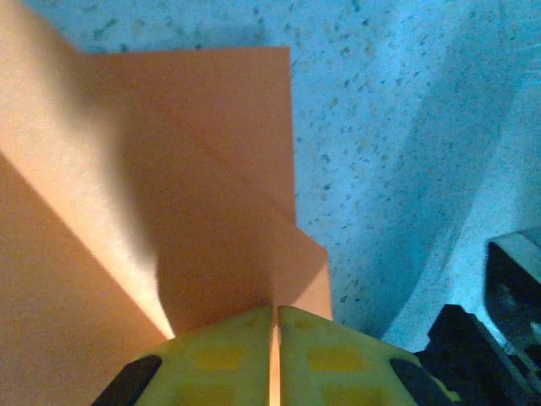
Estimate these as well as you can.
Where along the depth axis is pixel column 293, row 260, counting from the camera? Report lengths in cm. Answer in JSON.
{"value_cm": 9.8}
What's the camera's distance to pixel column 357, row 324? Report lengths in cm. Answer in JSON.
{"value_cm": 15.8}
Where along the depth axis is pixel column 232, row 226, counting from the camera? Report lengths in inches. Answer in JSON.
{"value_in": 3.2}
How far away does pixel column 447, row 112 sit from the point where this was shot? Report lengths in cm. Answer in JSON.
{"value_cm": 17.5}
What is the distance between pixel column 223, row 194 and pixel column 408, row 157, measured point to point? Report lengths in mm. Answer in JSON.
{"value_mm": 111}
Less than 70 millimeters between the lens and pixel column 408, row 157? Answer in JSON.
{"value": false}
